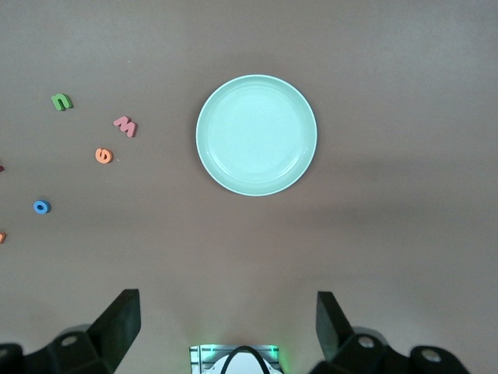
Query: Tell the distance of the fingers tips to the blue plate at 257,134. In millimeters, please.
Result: 380
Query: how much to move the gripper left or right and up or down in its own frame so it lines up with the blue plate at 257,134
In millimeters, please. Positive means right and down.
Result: (25, -110)
